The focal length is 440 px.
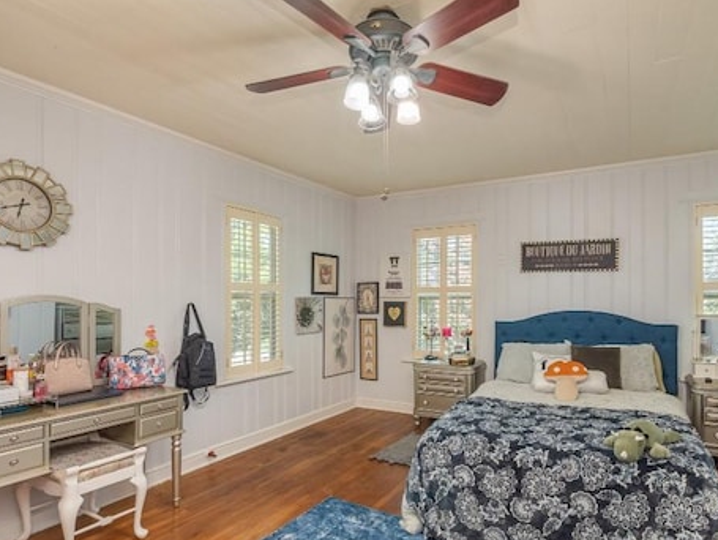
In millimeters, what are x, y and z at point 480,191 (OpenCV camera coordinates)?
(1434, -894, 5073)

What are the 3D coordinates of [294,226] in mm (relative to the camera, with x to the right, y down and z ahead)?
(-665, -451, 4957)

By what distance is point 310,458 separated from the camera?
3.96 meters

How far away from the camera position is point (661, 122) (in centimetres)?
319

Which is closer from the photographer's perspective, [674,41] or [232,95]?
[674,41]

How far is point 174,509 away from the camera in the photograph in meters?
3.10

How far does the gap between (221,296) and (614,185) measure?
3956 mm

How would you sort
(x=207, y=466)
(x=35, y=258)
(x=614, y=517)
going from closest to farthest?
(x=614, y=517) → (x=35, y=258) → (x=207, y=466)

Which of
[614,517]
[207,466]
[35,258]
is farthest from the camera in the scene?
[207,466]

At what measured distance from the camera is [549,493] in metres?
2.21

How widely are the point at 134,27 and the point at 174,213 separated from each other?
1.65m

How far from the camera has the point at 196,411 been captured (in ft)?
12.6

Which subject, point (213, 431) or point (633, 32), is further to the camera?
point (213, 431)

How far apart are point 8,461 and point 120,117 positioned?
2.34m

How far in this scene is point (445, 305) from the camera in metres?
5.17

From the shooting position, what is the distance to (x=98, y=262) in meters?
3.33

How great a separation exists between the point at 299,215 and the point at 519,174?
8.02 ft

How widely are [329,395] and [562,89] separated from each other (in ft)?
13.4

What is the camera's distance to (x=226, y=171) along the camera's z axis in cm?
426

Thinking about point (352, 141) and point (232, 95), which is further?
point (352, 141)

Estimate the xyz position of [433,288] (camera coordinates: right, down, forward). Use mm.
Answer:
(924, 232, 5284)

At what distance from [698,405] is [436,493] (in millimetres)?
2586

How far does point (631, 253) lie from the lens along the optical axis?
4127 millimetres
